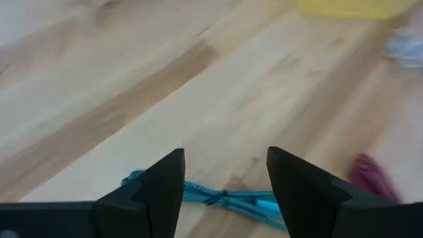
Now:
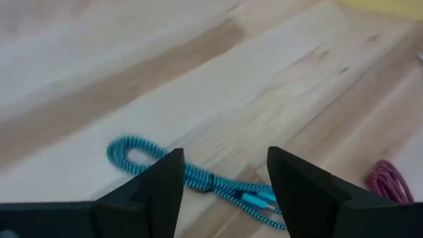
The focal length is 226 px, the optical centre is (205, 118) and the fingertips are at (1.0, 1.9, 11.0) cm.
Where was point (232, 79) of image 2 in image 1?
[210, 96]
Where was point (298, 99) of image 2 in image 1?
[275, 106]
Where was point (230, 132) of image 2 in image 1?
[214, 145]
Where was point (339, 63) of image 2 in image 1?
[309, 68]
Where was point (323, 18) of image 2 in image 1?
[288, 29]
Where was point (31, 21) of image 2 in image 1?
[26, 62]
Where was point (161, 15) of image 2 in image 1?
[138, 45]
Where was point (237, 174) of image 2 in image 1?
[224, 185]
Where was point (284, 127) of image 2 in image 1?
[266, 132]
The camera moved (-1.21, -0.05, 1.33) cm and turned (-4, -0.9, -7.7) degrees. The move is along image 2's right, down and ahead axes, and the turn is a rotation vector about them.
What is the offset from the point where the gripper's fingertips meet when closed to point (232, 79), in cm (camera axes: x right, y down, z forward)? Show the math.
Same point in image 1: (210, 96)
Lens distortion: small
Corrected for the turn = (210, 96) rotated by (4, 0.9, 7.7) degrees = (218, 81)
Shift in x = 218 − 232 = -14 px
Pixels from centre = 218 − 205 = 13 px
Depth = (focal length × move right − pixels from centre × move ahead) ÷ shift = (226 × (-1.21) − 13 × 1.33) ÷ (-14) = (-273.46 − 17.29) ÷ (-14) = -290.75 ÷ (-14) = 20.8 cm
Right of the camera = (x − centre x) × depth ÷ focal length = (232 − 205) × 20.8 ÷ 226 = 2.5 cm
Down from the camera = (y − centre y) × depth ÷ focal length = (79 − 118) × 20.8 ÷ 226 = -3.6 cm
Offset = (right, down, depth) − fingertips = (2.5, -3.6, 20.8) − (1.0, 1.9, 11.0) = (1.5, -5.5, 9.8) cm
Is that point where the fingertips would close? no
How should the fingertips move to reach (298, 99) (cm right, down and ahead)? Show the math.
Same point in image 1: (275, 106)
Lens distortion: small
Corrected for the turn = (275, 106) rotated by (4, 0.9, 7.7) degrees = (281, 100)
Shift in x = 281 − 298 = -17 px
Pixels from centre = 281 − 205 = 76 px
Depth = (focal length × move right − pixels from centre × move ahead) ÷ shift = (226 × (-1.21) − 76 × 1.33) ÷ (-17) = (-273.46 − 101.08) ÷ (-17) = -374.54 ÷ (-17) = 22.0 cm
Right of the camera = (x − centre x) × depth ÷ focal length = (298 − 205) × 22.0 ÷ 226 = 9.1 cm
Down from the camera = (y − centre y) × depth ÷ focal length = (99 − 118) × 22.0 ÷ 226 = -1.8 cm
Offset = (right, down, depth) − fingertips = (9.1, -1.8, 22.0) − (1.0, 1.9, 11.0) = (8.1, -3.7, 11.0) cm
Is that point where the fingertips would close? no
